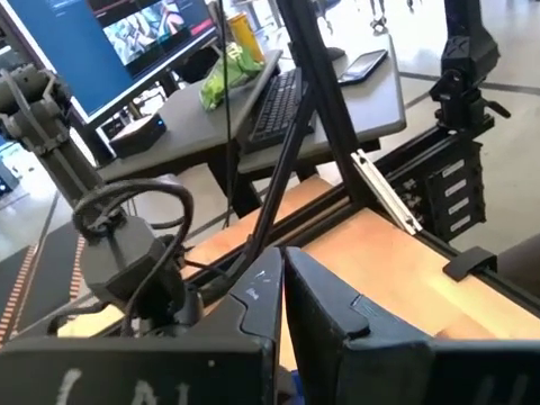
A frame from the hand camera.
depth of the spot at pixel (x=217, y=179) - 848 mm.
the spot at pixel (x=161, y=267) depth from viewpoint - 274 mm.
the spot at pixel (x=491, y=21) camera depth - 3310 mm.
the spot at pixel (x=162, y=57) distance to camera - 990 mm.
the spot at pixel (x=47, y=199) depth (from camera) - 4349 mm.
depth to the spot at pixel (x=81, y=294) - 2359 mm.
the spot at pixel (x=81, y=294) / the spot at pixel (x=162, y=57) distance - 1960 mm.
